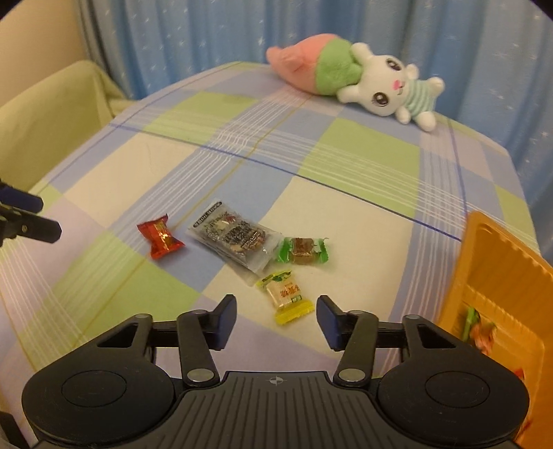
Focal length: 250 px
1. What's the z-distance of the yellow-wrapped candy at (285, 296) from the camera?
19.6 cm
2. What's the z-distance of the green-wrapped sweet at (301, 251) from the camera?
21.9 cm
3. What's the z-distance of the plush rabbit at (349, 74) from the camera?
37.7 cm
4. What's the z-distance of the red candy at (160, 240) from the camera?
22.4 cm
5. What's the z-distance of the spot at (187, 409) from the camera?
4.4 cm
